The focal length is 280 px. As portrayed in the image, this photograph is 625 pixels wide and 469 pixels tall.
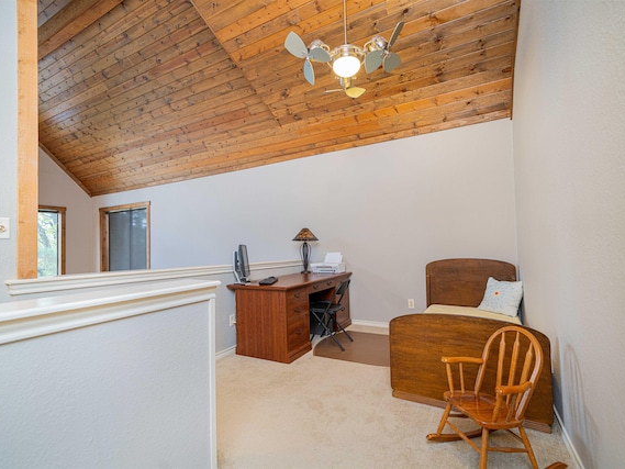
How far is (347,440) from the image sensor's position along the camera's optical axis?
1616 mm

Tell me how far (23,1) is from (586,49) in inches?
114

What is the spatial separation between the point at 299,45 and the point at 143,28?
8.43 ft

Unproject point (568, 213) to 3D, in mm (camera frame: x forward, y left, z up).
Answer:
(1363, -1264, 102)

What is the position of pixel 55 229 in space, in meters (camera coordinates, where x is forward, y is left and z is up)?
(6.14, 5.40, 0.11)

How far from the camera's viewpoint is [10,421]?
73 centimetres

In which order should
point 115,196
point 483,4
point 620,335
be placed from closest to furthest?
point 620,335
point 483,4
point 115,196

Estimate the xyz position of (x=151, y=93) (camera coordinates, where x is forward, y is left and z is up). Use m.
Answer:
(4.12, 2.30, 2.00)

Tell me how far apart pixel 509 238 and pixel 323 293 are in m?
2.30

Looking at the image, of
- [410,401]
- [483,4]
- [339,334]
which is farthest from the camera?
[339,334]

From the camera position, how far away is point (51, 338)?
0.81m

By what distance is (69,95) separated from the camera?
458 centimetres

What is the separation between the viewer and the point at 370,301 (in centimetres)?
386

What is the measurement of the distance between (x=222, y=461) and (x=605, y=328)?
182cm

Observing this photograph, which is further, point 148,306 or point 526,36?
point 526,36

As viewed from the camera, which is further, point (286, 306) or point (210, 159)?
point (210, 159)

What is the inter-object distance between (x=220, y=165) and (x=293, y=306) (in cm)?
333

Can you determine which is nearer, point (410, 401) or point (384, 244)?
point (410, 401)

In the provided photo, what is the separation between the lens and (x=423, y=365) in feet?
6.32

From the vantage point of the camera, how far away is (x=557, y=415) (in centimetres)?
163

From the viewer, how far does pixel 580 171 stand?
1201 mm

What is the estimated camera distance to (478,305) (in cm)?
296

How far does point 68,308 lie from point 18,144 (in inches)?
57.6
